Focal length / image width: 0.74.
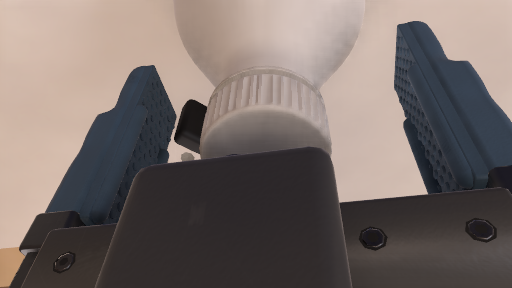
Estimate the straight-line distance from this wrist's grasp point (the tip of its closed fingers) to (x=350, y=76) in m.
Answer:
0.118

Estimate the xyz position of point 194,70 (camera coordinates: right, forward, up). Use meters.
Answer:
(-0.042, 0.258, 0.050)

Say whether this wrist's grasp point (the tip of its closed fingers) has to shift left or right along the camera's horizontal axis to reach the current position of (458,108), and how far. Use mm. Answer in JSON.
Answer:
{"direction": "right", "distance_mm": 45}

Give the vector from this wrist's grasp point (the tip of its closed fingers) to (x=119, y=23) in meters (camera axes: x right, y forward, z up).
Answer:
(-0.093, 0.081, 0.047)

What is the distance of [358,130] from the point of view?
290 mm

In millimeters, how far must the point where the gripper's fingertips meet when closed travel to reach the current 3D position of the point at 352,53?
110

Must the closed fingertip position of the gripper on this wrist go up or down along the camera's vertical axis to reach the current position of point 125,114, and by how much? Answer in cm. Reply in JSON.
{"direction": "down", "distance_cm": 1.8}

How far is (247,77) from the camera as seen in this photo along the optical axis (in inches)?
3.77

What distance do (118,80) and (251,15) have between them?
0.178 m

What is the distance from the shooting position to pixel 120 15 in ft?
0.765

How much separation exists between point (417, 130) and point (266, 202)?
0.311ft

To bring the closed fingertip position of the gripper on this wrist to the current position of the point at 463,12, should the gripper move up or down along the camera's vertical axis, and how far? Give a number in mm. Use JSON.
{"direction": "up", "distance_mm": 50}

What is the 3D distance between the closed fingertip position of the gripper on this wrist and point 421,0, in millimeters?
123

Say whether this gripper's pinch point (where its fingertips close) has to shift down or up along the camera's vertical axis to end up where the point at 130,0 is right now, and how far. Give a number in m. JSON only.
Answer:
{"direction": "up", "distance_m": 0.057}

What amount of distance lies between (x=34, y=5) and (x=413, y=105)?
225 millimetres

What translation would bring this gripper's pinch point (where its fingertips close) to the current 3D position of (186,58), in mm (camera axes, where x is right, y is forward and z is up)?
(-54, 97, 29)

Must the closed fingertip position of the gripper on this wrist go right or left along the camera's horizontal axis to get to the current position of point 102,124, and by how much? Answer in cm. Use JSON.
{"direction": "left", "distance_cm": 6.0}

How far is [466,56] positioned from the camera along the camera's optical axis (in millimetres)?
244

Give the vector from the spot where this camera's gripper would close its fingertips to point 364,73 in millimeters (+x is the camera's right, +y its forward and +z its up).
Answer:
(65, 100, 19)

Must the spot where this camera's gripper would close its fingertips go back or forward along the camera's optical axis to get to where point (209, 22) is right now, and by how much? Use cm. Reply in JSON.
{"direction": "back", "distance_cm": 3.1}
